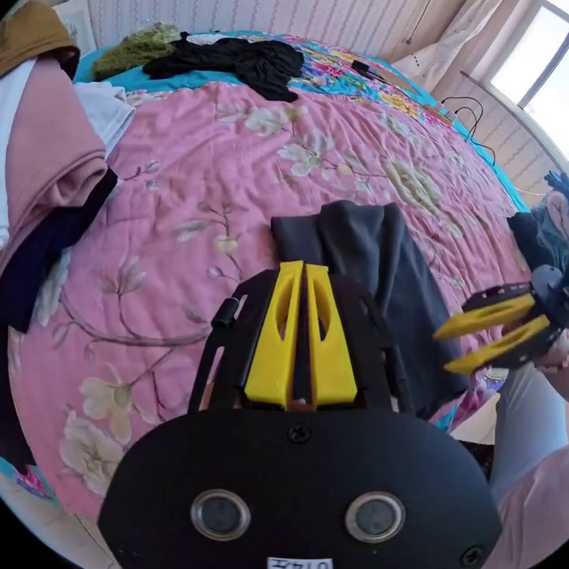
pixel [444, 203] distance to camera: 396 millimetres
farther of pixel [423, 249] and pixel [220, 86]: pixel [220, 86]
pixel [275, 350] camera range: 77 millimetres
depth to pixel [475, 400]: 266 millimetres
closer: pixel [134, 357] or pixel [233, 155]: pixel [134, 357]
